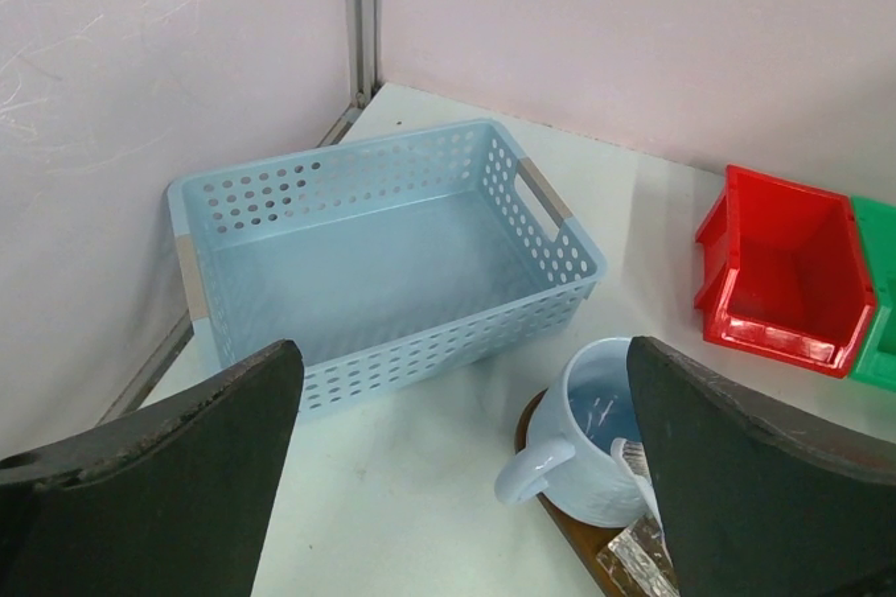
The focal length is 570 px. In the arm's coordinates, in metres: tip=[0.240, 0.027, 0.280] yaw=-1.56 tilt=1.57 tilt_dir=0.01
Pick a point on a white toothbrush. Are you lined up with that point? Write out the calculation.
White toothbrush: pixel (627, 451)
Spot straight below the gripper: (425, 589)
Error right in the picture ≈ 0.080 m
Error up in the picture ≈ 0.020 m
Picture right, in the arm's axes = (cos(yaw), sin(yaw)) = (cos(-1.56), sin(-1.56)) = (0.011, -1.000)
Picture up, in the arm's axes = (-sin(yaw), cos(yaw)) = (1.000, 0.011)
Move = error right × picture right + error up × picture up = 0.080 × (0.011, -1.000) + 0.020 × (1.000, 0.011) = (0.021, -0.080) m
Goal = tip + move = (0.240, 0.027) + (0.021, -0.080) = (0.261, -0.053) m
Distance to move = √(0.021² + (-0.080)²) = 0.083 m
Lined up (within 0.02 m)? 0.083 ≥ 0.02, so no
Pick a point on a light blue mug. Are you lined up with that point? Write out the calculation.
Light blue mug: pixel (564, 468)
Spot straight below the gripper: (425, 589)
Error right in the picture ≈ 0.079 m
Error up in the picture ≈ 0.051 m
Picture right, in the arm's axes = (cos(yaw), sin(yaw)) = (cos(-1.56), sin(-1.56)) = (0.011, -1.000)
Picture up, in the arm's axes = (-sin(yaw), cos(yaw)) = (1.000, 0.011)
Move = error right × picture right + error up × picture up = 0.079 × (0.011, -1.000) + 0.051 × (1.000, 0.011) = (0.052, -0.078) m
Goal = tip + move = (0.240, 0.027) + (0.052, -0.078) = (0.292, -0.051) m
Distance to move = √(0.052² + (-0.078)²) = 0.094 m
Lined up (within 0.02 m)? 0.094 ≥ 0.02, so no
